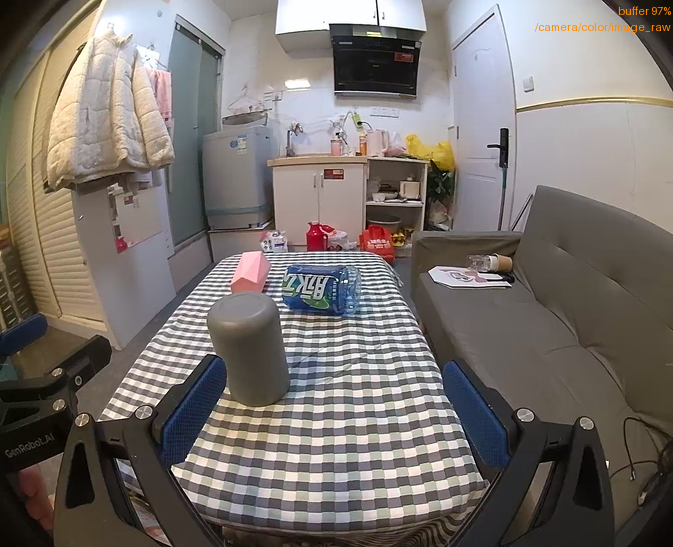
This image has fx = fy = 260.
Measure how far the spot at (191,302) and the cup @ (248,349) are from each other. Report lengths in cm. around 28.7 centimeters
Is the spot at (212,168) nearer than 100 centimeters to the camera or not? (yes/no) no
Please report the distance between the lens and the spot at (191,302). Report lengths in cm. around 42.1 centimeters
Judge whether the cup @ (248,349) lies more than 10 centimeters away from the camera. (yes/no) yes
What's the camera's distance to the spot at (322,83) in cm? around 183.8 centimeters
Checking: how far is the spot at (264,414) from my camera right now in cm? around 22.6 centimeters
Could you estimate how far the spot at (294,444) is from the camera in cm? around 19.7 centimeters
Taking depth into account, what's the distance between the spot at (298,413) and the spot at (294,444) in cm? around 3.5 centimeters
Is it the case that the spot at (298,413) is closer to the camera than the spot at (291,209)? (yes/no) yes
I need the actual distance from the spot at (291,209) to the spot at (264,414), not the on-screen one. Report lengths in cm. around 188.7 centimeters
